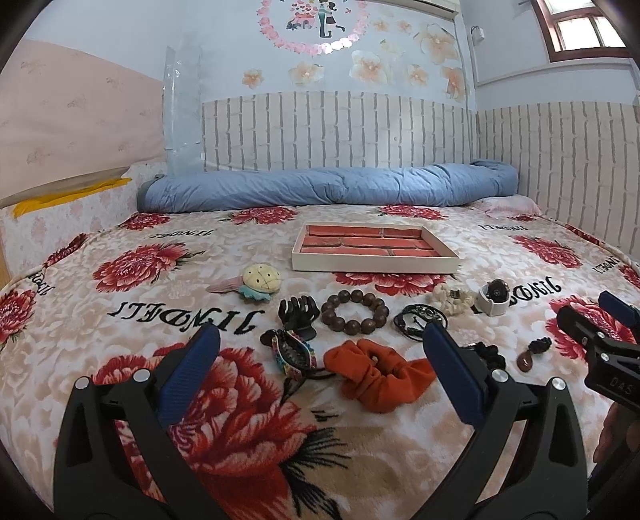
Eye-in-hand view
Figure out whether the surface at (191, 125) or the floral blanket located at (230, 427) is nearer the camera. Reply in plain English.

When the floral blanket located at (230, 427) and the surface at (191, 125) are compared by distance to the camera, the closer is the floral blanket located at (230, 427).

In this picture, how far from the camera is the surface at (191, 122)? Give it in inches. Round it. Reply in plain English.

The surface at (191, 122) sits 48 inches from the camera.

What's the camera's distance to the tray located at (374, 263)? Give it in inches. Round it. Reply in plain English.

The tray located at (374, 263) sits 17 inches from the camera.

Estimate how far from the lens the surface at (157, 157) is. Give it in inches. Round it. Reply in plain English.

The distance between the lens and the surface at (157, 157) is 44 inches.

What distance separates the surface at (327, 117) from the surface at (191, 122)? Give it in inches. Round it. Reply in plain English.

The segment joining the surface at (327, 117) and the surface at (191, 122) has a length of 33 inches.

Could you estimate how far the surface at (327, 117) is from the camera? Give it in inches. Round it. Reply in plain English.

The camera sees the surface at (327, 117) at a depth of 51 inches.

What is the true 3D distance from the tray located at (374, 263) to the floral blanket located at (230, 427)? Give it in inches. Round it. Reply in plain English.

Between the tray located at (374, 263) and the floral blanket located at (230, 427), the distance is 14 inches.

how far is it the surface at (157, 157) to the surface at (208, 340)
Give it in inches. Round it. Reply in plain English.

The 3D distance between the surface at (157, 157) and the surface at (208, 340) comes to 58 inches.

